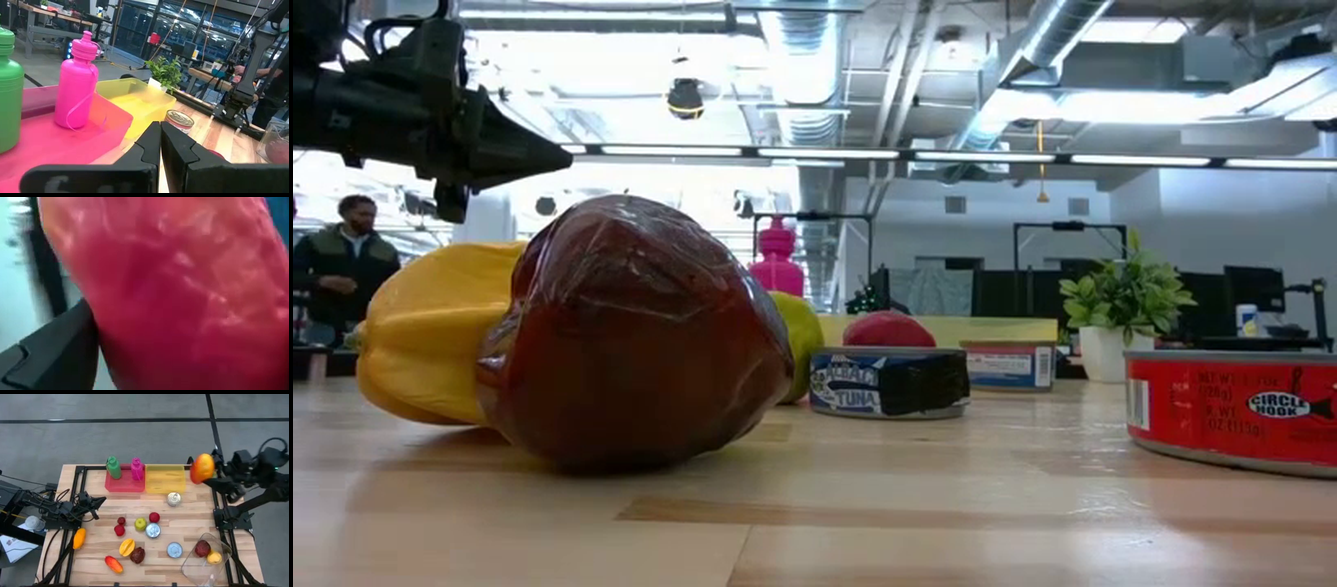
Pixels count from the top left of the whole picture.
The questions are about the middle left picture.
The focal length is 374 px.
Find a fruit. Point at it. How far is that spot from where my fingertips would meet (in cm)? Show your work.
Where the fingertips would meet: at (191, 314), depth ~ 10.9 cm
Fruit: at (171, 249), depth ~ 8.0 cm
Forward = object depth - fingertip depth = 8.0 - 10.9 = -2.9 cm
Right of the fingertips ~ -0.7 cm
Down from the fingertips ~ -1.9 cm
Straight-line distance = sqrt(forward**2 + right**2 + down**2) = sqrt((-2.9)**2 + (-0.7)**2 + (-1.9)**2) = 3.5 cm
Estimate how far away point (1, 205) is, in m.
3.636
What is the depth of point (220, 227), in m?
0.081
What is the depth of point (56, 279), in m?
0.726
